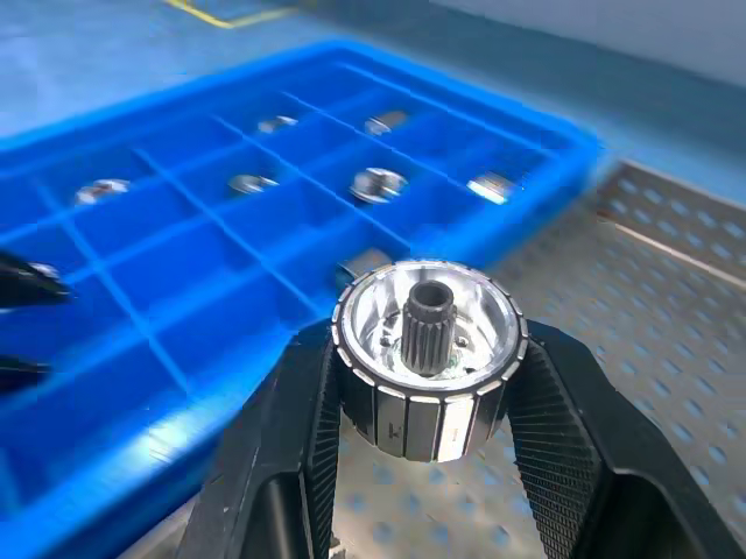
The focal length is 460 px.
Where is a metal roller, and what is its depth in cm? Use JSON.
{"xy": [428, 360], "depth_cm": 8.0}
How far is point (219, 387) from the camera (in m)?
0.145
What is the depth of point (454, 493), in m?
0.180
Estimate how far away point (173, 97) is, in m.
0.292
